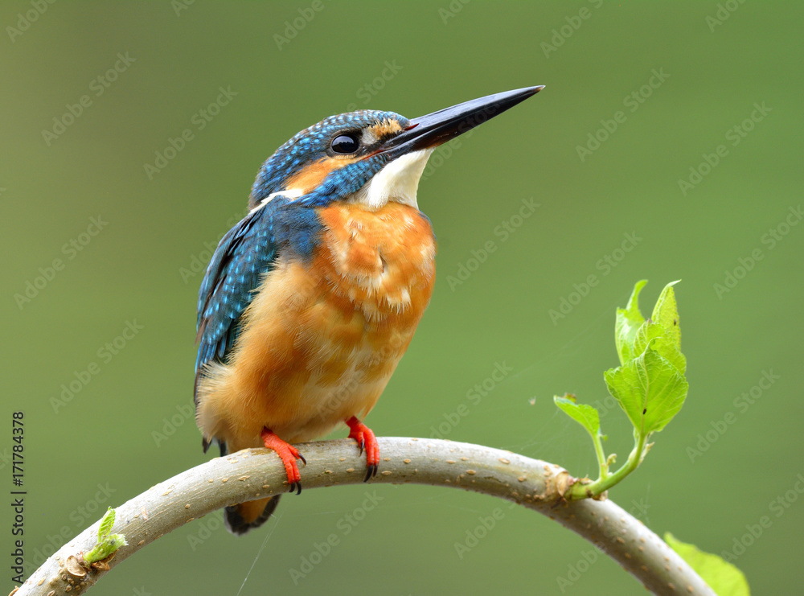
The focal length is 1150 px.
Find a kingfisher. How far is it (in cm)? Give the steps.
Pixel: (320, 288)
Edge pixels: (227, 526), (400, 117)
Size in pixels = √((400 − 227)² + (526 − 117)²) = 444 px
True size ≈ 10.6 cm
Depth = focal length × true size / size in pixels = 1150 × 10.6 / 444 = 27.5 cm
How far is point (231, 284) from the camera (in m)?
0.279
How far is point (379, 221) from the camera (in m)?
0.276
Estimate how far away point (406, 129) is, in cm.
28.2
